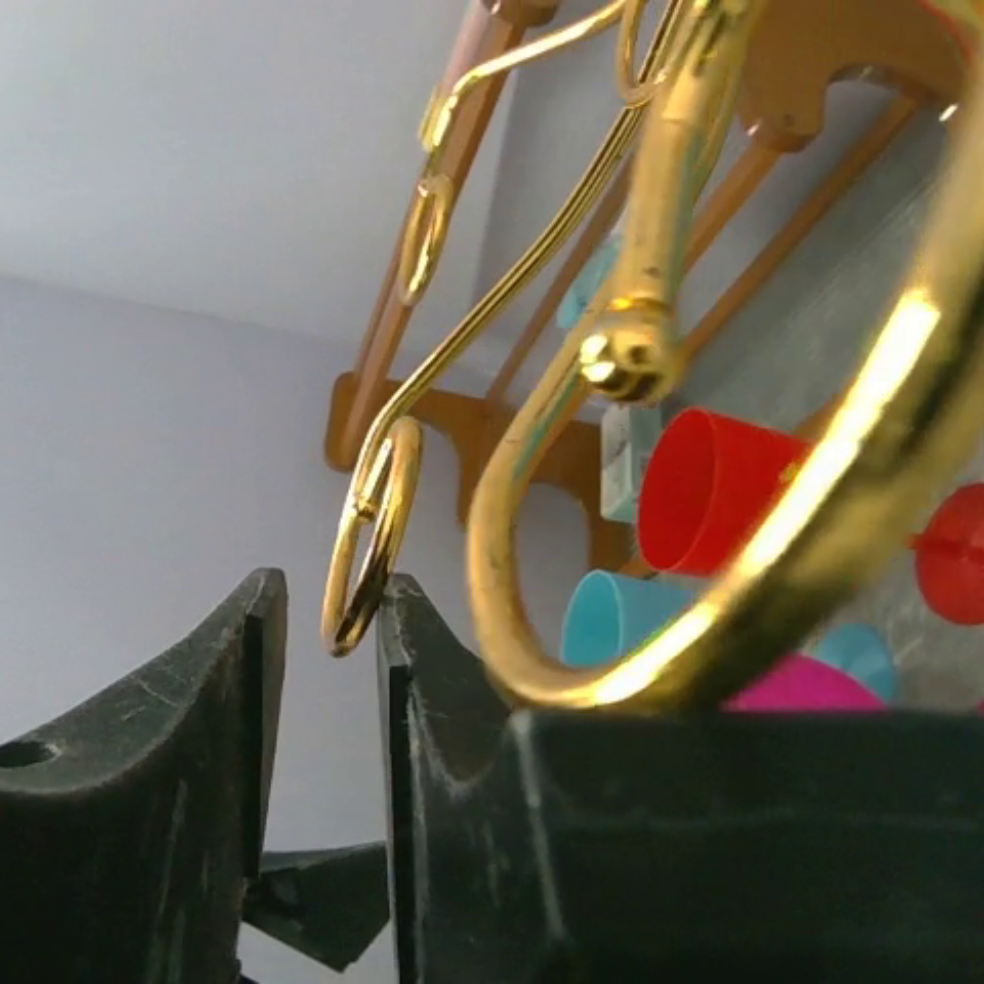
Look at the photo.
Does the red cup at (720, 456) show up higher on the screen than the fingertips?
yes
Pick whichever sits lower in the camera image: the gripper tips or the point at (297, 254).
the gripper tips
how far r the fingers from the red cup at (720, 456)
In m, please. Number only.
0.306
